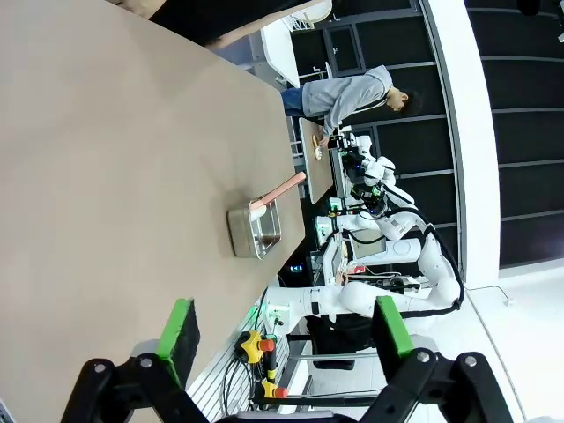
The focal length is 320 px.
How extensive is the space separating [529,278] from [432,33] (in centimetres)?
356.2

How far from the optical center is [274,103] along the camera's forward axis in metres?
1.080

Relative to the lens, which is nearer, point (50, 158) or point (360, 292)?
point (50, 158)

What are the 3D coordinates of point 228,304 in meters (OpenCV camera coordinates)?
(-0.103, 0.172, 0.604)

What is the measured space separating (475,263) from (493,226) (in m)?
0.554

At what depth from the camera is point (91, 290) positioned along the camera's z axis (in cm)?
30.2

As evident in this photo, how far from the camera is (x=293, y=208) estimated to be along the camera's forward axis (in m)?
1.148

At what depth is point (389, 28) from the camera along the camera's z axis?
3632 mm

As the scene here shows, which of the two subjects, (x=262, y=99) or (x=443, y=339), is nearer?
(x=262, y=99)

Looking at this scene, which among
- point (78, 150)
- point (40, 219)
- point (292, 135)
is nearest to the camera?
point (40, 219)

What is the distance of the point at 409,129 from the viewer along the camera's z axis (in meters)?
3.915

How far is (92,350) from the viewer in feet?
0.933

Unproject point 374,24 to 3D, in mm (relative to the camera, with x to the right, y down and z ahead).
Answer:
(1257, -2605, 3681)

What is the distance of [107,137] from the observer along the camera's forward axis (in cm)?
35.1

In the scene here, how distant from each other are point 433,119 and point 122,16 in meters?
4.201

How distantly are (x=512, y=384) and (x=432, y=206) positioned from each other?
2575 mm

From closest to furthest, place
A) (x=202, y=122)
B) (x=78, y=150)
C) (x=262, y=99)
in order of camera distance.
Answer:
(x=78, y=150)
(x=202, y=122)
(x=262, y=99)

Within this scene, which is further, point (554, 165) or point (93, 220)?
point (554, 165)

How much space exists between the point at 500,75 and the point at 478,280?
110.02 inches

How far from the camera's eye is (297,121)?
2112mm

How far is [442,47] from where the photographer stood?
330.9 centimetres

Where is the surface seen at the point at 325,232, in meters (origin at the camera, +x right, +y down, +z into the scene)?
(0.318, 0.115, 2.289)

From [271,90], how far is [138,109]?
0.741 meters
